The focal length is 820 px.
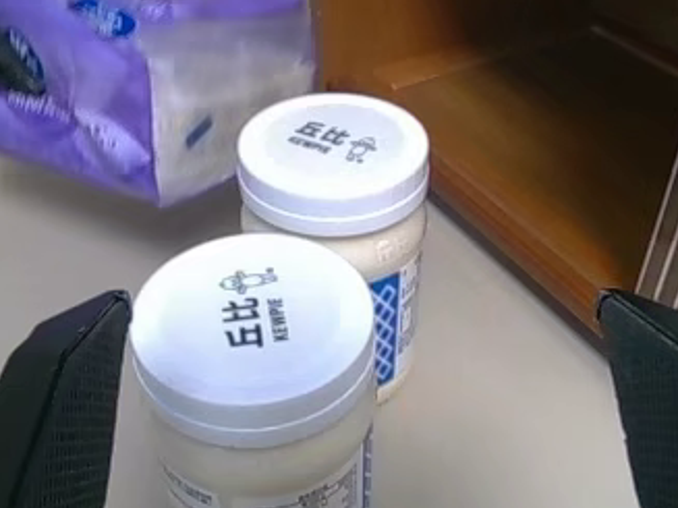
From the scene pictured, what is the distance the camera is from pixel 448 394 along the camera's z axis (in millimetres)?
288

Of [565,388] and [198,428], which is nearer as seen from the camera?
[198,428]

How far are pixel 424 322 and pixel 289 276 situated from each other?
0.126 meters

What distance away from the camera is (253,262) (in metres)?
0.202

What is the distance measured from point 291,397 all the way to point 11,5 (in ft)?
0.588

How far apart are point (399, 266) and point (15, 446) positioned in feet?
0.599

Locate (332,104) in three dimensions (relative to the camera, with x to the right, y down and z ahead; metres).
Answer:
(-0.002, -0.047, 0.258)

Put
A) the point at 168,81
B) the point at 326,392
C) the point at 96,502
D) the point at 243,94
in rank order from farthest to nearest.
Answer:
1. the point at 243,94
2. the point at 168,81
3. the point at 326,392
4. the point at 96,502

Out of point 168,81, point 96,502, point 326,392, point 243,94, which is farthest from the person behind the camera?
point 243,94

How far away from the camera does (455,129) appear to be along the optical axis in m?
0.380

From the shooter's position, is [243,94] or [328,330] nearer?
[328,330]

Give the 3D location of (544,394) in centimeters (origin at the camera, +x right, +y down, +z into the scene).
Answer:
(7.1, 4.9, 28.8)

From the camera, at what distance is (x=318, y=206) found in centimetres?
22.8

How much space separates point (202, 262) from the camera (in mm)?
202

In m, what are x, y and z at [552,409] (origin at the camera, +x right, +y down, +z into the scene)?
(0.073, 0.053, 0.283)

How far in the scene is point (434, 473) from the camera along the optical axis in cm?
26.2

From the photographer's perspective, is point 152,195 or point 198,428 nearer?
point 198,428

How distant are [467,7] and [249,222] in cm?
22.5

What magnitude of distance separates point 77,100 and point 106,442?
7.85 inches

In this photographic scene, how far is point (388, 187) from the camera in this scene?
9.04 inches

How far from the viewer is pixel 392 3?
1.292 ft

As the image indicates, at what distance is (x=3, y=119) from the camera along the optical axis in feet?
0.936

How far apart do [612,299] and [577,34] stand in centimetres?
38.4
